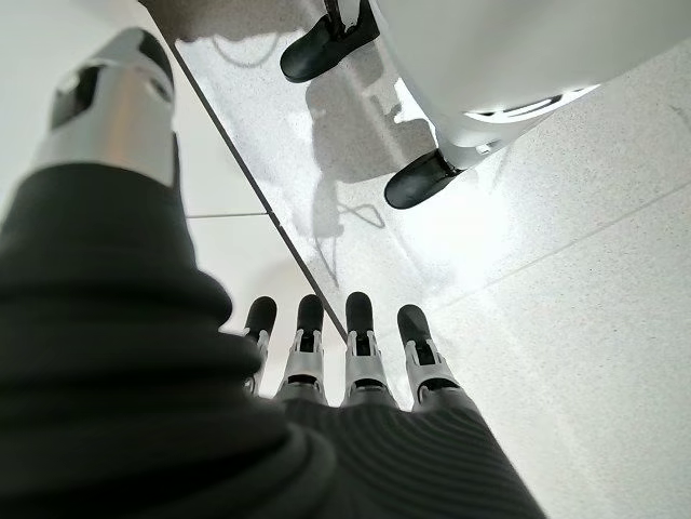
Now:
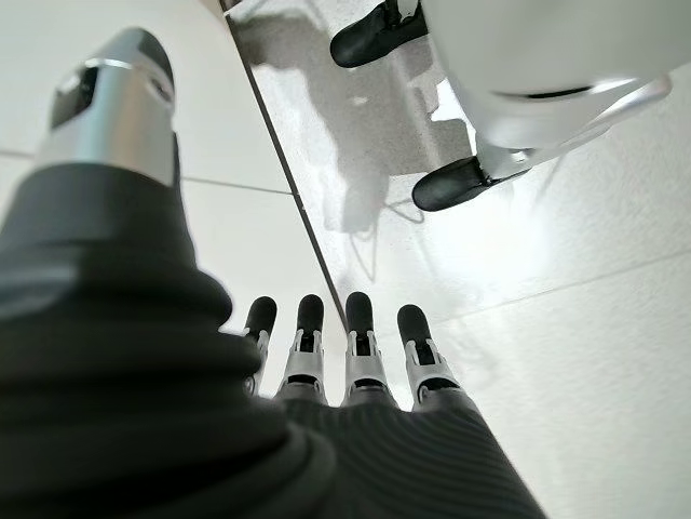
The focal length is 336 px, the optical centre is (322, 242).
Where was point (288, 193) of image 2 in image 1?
[263, 212]
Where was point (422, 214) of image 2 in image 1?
[397, 213]
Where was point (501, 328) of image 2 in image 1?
[491, 307]
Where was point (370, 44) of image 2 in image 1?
[319, 57]
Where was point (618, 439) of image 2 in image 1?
[617, 392]
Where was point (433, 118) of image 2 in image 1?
[394, 121]
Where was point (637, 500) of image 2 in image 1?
[647, 447]
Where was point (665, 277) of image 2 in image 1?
[630, 232]
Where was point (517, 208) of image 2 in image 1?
[485, 191]
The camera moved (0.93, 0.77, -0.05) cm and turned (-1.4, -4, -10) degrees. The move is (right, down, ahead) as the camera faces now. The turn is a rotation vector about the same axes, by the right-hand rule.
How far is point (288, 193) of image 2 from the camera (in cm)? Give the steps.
Same point in image 1: (263, 212)
Lens distortion: small
Without the rotation = (263, 212) rotated by (1.4, 4, 10) degrees = (293, 196)
Shift in x = 293 - 288 = 5 px, too small to triangulate
Estimated depth ≈ 53.5 cm
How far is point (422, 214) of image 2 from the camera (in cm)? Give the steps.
Same point in image 1: (397, 213)
Lens distortion: small
Without the rotation = (397, 213) rotated by (1.4, 4, 10) degrees = (427, 220)
Shift in y = 220 - 214 = 6 px, too small to triangulate
Estimated depth ≈ 54.0 cm
